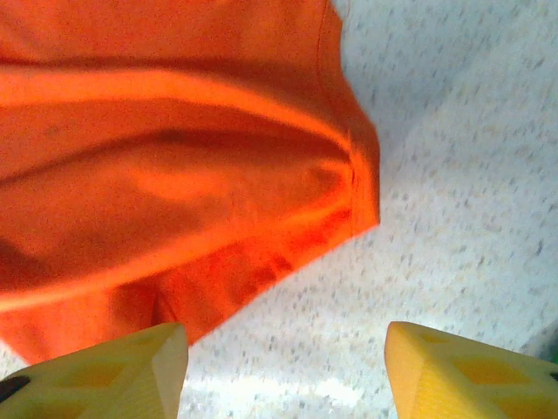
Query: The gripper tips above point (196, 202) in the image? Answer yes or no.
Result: No.
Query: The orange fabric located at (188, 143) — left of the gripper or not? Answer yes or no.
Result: Yes.
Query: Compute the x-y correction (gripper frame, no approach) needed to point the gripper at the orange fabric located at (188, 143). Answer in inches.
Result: It's 2.2 inches to the left and 0.8 inches up.
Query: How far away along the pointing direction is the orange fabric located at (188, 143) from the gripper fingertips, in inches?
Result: Estimated 5.0 inches.
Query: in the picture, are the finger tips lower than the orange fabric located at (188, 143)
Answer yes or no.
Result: Yes.
